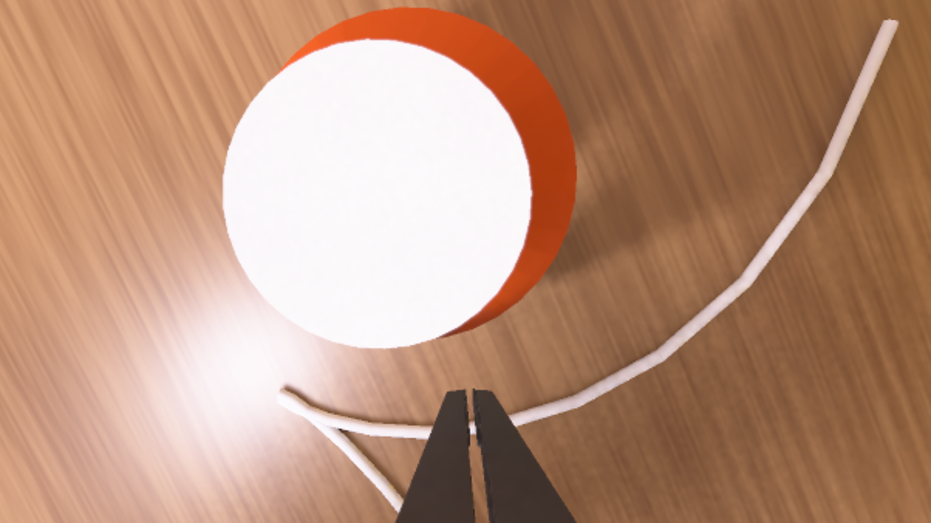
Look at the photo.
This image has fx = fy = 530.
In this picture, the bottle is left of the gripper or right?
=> To center on the bottle, the arm must translate left.
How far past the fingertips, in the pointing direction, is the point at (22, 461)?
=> Along the tool axis, the point at (22, 461) sits beyond the tool tip by 0.051 m.
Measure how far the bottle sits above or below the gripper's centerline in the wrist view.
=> In the gripper frame, the vertical correction needed to align with the bottle is 0.063 m up.
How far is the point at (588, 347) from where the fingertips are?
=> The point at (588, 347) sits 0.066 m from the gripper's fingertips.
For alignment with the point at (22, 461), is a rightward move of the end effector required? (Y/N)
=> N
